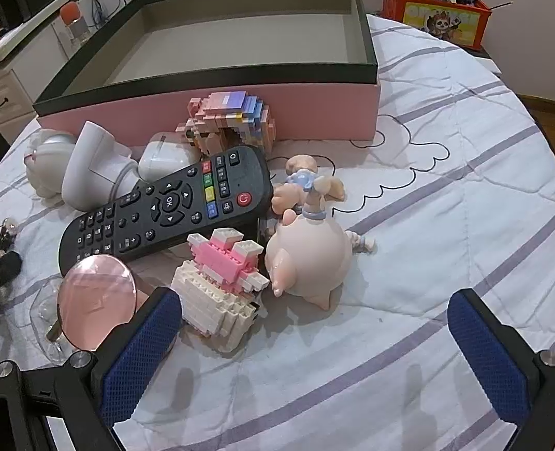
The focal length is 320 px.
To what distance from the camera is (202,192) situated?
0.162 m

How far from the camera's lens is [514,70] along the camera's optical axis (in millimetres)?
1016

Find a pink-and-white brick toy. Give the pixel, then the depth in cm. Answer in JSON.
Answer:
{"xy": [220, 287], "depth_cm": 14.0}

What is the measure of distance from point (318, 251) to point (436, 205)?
0.090 meters

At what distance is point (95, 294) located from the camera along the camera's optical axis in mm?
123

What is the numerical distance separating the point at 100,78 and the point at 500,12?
135.4cm

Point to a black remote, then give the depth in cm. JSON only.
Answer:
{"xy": [169, 204], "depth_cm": 16.4}

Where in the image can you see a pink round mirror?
[96, 292]

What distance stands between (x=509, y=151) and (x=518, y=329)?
0.133 metres

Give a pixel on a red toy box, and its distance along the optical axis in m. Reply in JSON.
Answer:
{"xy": [438, 12], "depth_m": 0.707}

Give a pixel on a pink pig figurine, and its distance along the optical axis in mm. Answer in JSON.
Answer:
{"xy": [311, 256], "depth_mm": 134}

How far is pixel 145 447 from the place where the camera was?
4.93 inches

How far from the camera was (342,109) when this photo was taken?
18.8 cm

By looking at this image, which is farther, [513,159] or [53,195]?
[53,195]

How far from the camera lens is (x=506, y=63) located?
3.271ft

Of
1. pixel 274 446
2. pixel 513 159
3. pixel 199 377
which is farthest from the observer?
pixel 513 159

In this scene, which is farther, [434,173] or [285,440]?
[434,173]

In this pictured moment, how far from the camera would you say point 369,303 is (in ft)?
0.500

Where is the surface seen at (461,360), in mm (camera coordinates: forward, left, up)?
(128, -88, -69)

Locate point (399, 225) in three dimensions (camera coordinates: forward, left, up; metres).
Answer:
(0.172, -0.069, -0.001)

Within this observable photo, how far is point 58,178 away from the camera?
19.1 cm
